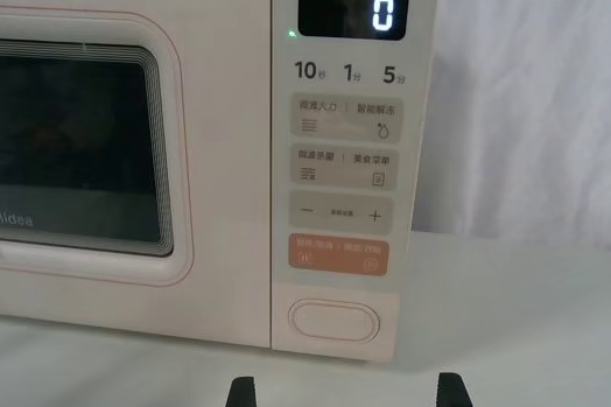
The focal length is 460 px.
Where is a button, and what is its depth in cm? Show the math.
Position in the image: (334, 321)
Opposite edges: (288, 316), (379, 324)
Size in pixels = √((379 - 288)² + (324 - 316)²) = 91 px
Actual size ≈ 5.7 cm
Distance = focal length · actual size / size in pixels = 460 · 5.7 / 91 = 28.8 cm
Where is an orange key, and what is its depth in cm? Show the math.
Position in the image: (337, 254)
Opposite edges: (288, 249), (387, 259)
Size in pixels = √((387 - 288)² + (259 - 249)²) = 100 px
Actual size ≈ 5.8 cm
Distance = focal length · actual size / size in pixels = 460 · 5.8 / 100 = 26.7 cm
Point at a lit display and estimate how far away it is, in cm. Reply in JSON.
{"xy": [351, 9], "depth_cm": 22.0}
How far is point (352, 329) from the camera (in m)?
0.291
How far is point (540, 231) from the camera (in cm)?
60.7
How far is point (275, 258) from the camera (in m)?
0.278
